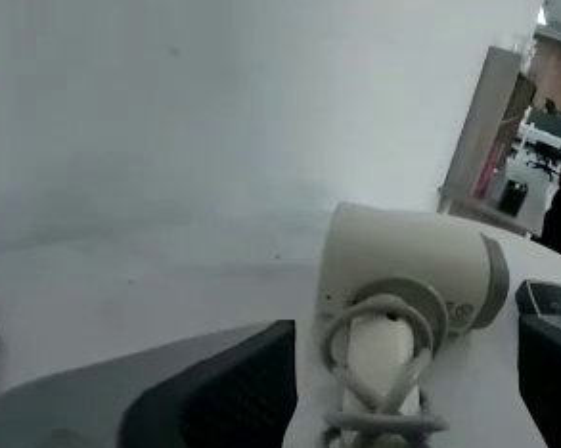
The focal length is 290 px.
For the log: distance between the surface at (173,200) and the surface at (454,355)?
Just about 0.304 metres.
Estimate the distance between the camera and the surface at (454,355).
Depth: 0.160 metres.
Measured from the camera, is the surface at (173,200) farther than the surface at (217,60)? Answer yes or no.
yes
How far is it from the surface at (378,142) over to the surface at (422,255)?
It comes to 0.462 metres.
